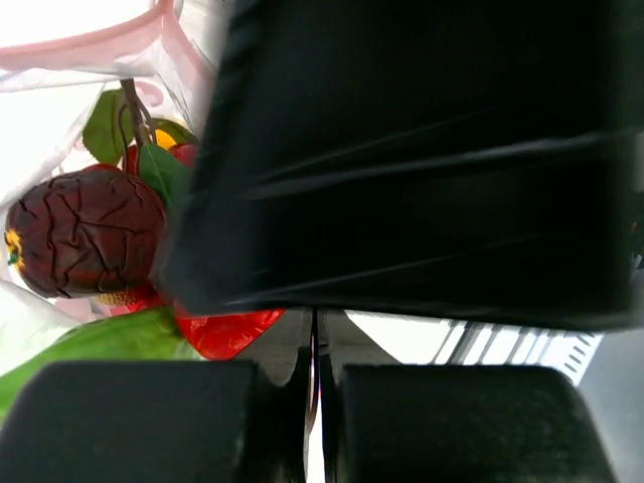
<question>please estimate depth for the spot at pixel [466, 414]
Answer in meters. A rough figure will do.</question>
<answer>0.03</answer>
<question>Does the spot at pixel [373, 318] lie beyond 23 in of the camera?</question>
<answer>no</answer>
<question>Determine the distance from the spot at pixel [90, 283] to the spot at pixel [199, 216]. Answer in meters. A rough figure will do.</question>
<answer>0.14</answer>
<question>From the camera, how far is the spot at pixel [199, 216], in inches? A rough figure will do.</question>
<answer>3</answer>
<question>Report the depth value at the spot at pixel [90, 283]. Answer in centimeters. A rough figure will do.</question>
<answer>18</answer>
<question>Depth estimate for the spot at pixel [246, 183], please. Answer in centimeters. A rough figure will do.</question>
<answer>6</answer>
